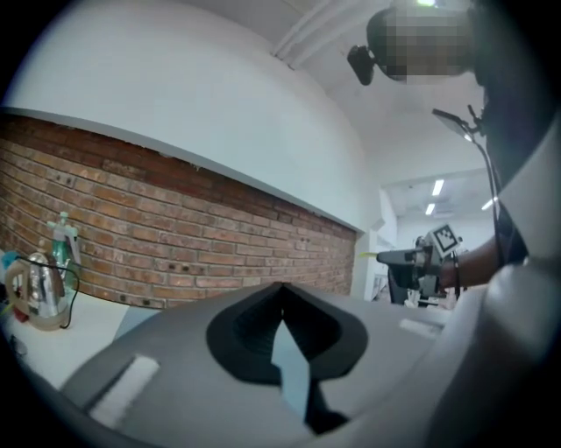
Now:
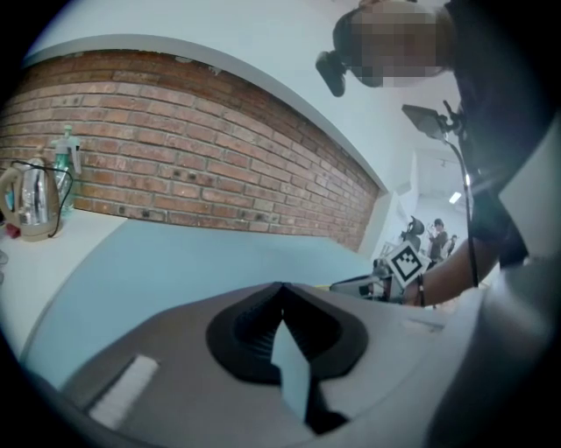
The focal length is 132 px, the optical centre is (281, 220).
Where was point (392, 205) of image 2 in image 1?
[371, 241]
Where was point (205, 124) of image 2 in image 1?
[192, 220]
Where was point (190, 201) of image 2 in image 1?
[186, 289]
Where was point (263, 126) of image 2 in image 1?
[243, 213]
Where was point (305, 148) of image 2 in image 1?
[282, 222]
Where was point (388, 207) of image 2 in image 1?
[369, 245]
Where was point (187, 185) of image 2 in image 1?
[181, 276]
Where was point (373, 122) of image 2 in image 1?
[337, 181]
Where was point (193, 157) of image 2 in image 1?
[185, 251]
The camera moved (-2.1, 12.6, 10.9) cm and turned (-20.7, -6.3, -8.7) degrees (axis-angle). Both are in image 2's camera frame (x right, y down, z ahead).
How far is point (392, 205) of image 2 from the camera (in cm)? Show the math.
Same point in image 1: (371, 241)
Lens distortion: too large to triangulate
Depth by eye: about 134.0 cm
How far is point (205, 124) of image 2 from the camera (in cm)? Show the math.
Same point in image 1: (192, 220)
Lens distortion: too large to triangulate
Depth by eye: about 40.0 cm
